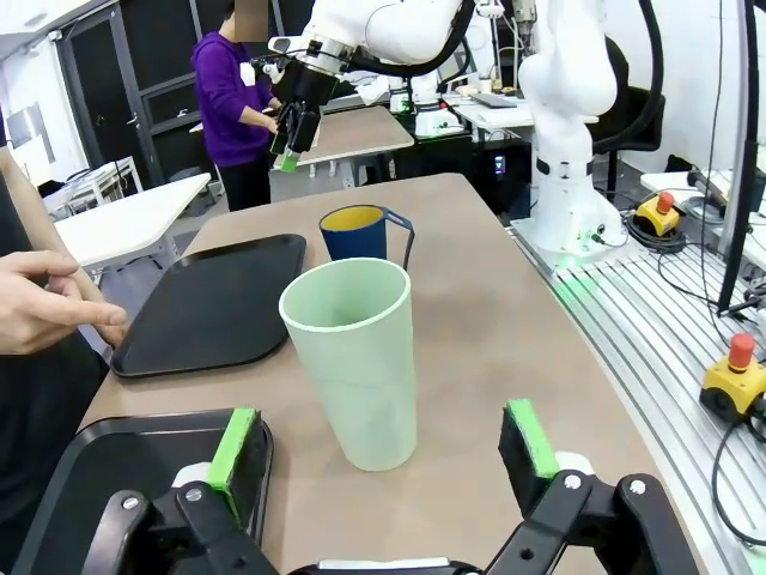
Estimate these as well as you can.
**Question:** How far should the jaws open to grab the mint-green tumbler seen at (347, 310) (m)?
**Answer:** 0.075 meters

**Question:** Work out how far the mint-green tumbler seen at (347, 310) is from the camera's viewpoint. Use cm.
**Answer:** 33.4 centimeters

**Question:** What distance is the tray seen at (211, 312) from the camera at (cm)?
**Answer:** 59.3 centimeters

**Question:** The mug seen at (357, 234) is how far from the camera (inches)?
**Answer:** 18.6 inches

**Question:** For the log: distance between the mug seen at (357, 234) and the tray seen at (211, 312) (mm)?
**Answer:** 265 millimeters

